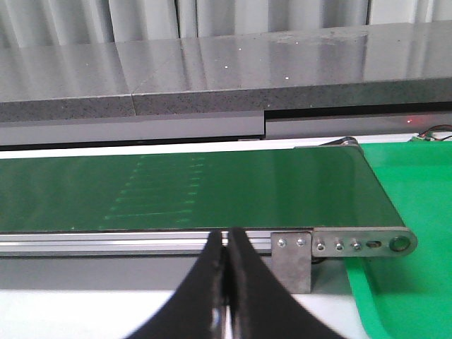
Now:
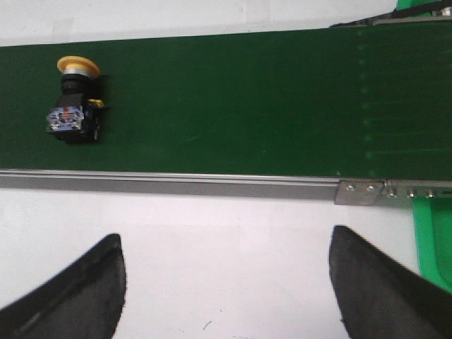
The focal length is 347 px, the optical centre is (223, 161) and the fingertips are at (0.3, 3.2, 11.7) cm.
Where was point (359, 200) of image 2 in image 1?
[296, 274]
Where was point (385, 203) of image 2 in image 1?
[324, 290]
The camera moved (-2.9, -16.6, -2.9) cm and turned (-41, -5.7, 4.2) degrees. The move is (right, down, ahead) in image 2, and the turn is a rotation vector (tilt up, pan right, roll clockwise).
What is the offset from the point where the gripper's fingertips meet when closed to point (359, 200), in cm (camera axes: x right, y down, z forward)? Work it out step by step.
In image 1: (296, 274)
Lens distortion: small
With the camera's turn undone = (296, 274) rotated by (41, 5.7, -4.2) degrees = (337, 6)
Parallax in y = 6 - 200 = -194 px
Pixels from centre = 6 - 161 = -155 px
Depth = (focal length * move down - pixels from centre * move ahead) / parallax = (347 * (-16.6) - (-155) * (-2.9)) / (-194) = (-5760.2 - 449.5) / (-194) = -6209.7 / (-194) = 32.0 cm
Right of the camera = (x - centre x) * depth / focal length = (359 - 223) * 32.0 / 347 = 12.5 cm
Down from the camera = (y - centre y) * depth / focal length = (200 - 161) * 32.0 / 347 = 3.6 cm
From the fingertips = (right, down, depth) - fingertips = (12.5, 3.6, 32.0) - (0.3, 3.2, 11.7) = (12.2, 0.4, 20.3) cm
If I closed now, would that point be between the fingertips? no
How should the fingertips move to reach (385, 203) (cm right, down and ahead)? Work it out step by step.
In image 1: (324, 290)
Lens distortion: small
With the camera's turn undone = (324, 290) rotated by (41, 5.7, -4.2) degrees = (365, 21)
Parallax in y = 21 - 203 = -182 px
Pixels from centre = 21 - 161 = -140 px
Depth = (focal length * move down - pixels from centre * move ahead) / parallax = (347 * (-16.6) - (-140) * (-2.9)) / (-182) = (-5760.2 - 406) / (-182) = -6166.2 / (-182) = 33.9 cm
Right of the camera ~ 15.6 cm
Down from the camera ~ 4.1 cm
From the fingertips = (right, down, depth) - fingertips = (15.6, 4.1, 33.9) - (0.3, 3.2, 11.7) = (15.3, 0.9, 22.2) cm
If I closed now, would that point be between the fingertips? no
